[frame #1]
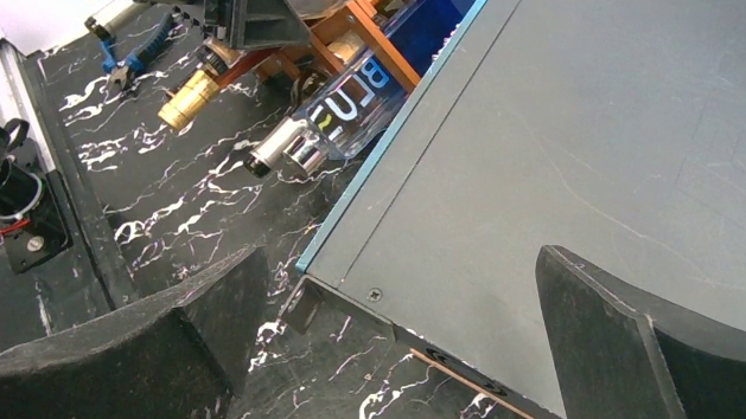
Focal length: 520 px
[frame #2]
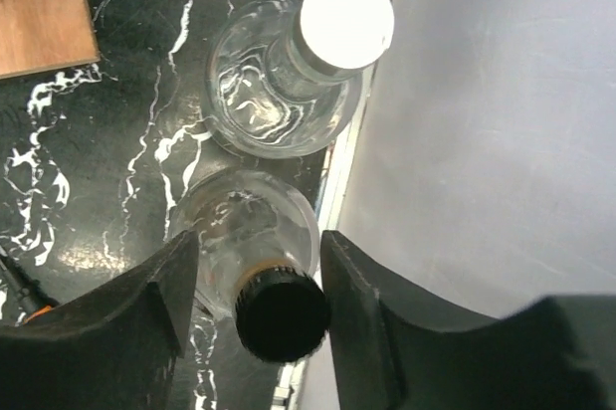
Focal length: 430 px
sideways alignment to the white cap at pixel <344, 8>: Right 29 millimeters.
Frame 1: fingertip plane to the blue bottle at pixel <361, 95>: 328 millimeters.
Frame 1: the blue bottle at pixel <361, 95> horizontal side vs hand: Left.
